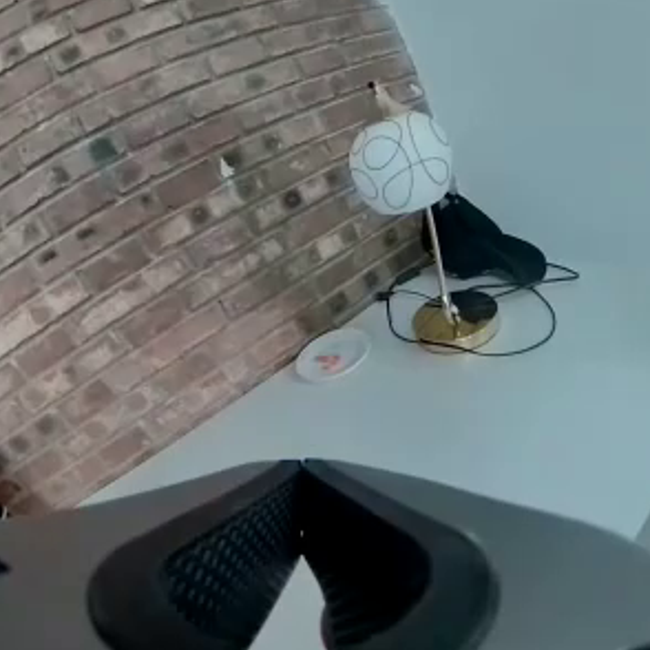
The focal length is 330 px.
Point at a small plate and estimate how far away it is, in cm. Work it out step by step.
Pixel: (339, 352)
Edges: (297, 373), (368, 337)
Size in pixels = √((368 - 297)² + (373 - 337)²) = 80 px
True size ≈ 15.3 cm
Distance from the camera = focal length · true size / size in pixels = 330 · 15.3 / 80 = 63.1 cm
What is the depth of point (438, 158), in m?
0.350
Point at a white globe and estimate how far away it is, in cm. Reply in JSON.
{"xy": [403, 160], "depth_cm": 34.6}
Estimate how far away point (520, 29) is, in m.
0.448
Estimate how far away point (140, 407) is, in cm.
57.5
